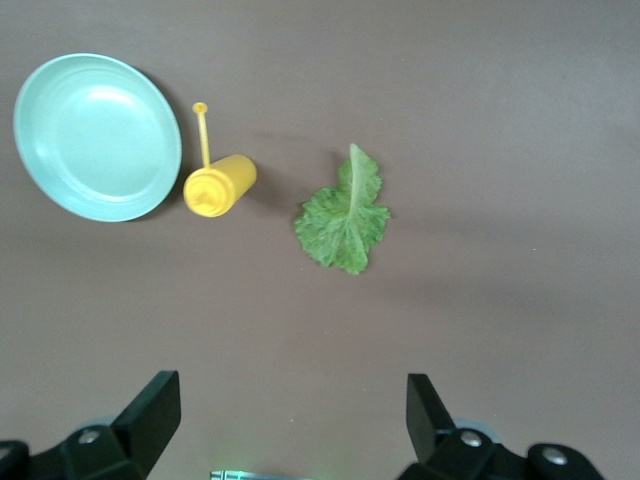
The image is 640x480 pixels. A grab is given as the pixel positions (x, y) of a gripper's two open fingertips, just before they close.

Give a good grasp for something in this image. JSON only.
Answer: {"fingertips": [[176, 180], [252, 184]]}

